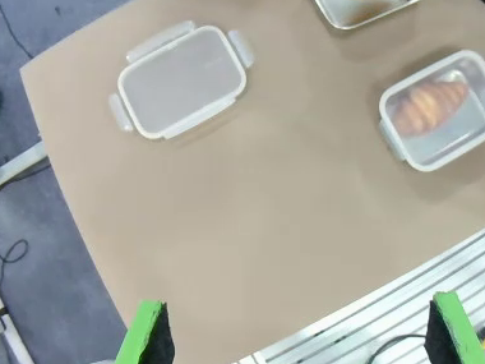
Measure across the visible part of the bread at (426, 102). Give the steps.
Real size ≈ 7.1 cm
Opposite edges: (413, 87), (444, 122)
Apparent size = sqrt((444 - 413)^2 + (122 - 87)^2) = 47 px
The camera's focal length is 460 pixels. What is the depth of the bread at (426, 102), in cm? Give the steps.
Distance = focal length * real size / apparent size = 460 * 7.1 / 47 = 69.5 cm
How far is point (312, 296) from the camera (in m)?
0.680
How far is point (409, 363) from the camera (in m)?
0.807
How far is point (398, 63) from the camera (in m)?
0.714
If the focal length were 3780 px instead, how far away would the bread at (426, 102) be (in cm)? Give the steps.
Distance = focal length * real size / apparent size = 3780 * 7.1 / 47 = 571.0 cm
